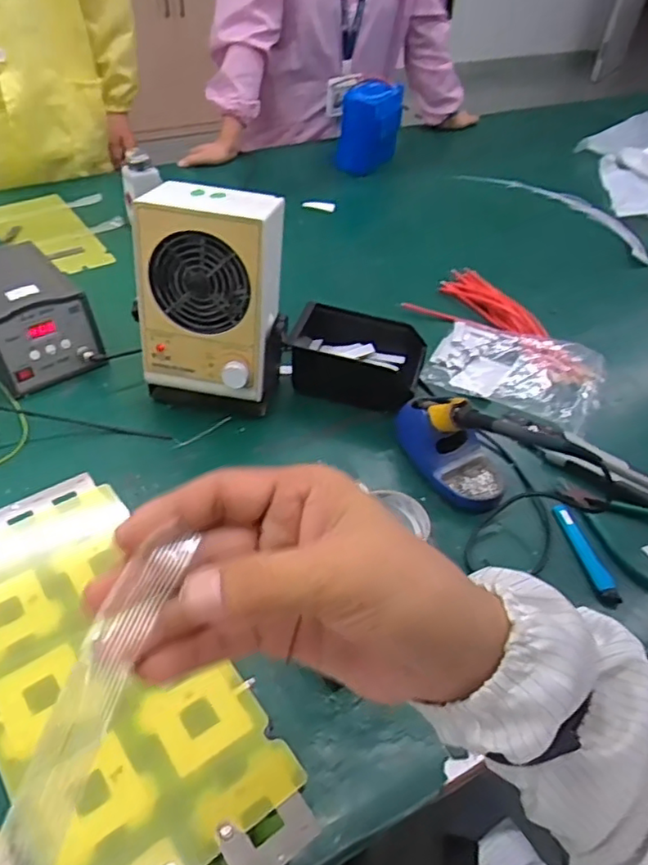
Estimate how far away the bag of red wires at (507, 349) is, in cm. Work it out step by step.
Endpoints: (402, 304), (582, 425)
Physical span ~ 32.7 cm
Span in pixels = sqrt((582 - 402)**2 + (425 - 304)**2) = 217 px
Focal length ~ 620 px
Depth = focal length * physical span / span in pixels = 620 * 32.7 / 217 = 93.4 cm
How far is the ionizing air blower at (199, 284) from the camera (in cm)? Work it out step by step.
Endpoints: (208, 185), (211, 404)
Physical span ~ 25.2 cm
Span in pixels = sqrt((211 - 208)**2 + (404 - 185)**2) = 219 px
Depth = focal length * physical span / span in pixels = 620 * 25.2 / 219 = 71.3 cm
